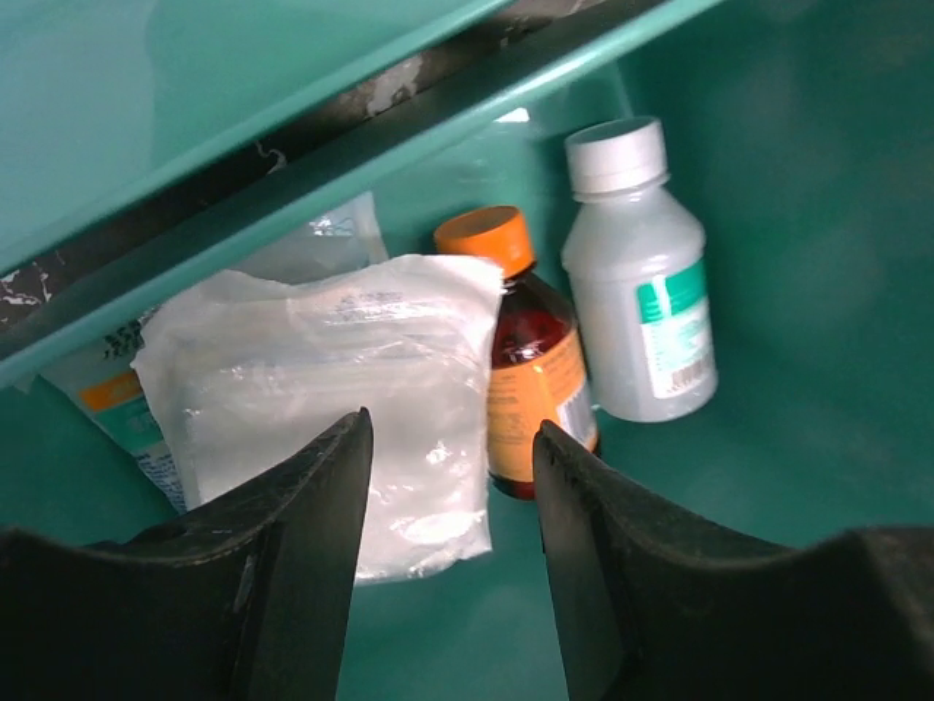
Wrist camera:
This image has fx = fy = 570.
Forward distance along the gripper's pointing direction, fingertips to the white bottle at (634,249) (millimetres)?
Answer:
58 mm or so.
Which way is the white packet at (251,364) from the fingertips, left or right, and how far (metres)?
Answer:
0.050 m to the left, roughly.
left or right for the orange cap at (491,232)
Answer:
Pretty sure it's right.
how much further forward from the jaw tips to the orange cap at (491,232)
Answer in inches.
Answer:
2.1 in more.
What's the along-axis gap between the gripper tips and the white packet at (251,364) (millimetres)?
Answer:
Around 8 mm to go.
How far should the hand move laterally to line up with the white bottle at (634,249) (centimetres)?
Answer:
That's 5.6 cm to the right.
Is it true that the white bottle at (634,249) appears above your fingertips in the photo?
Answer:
Yes.
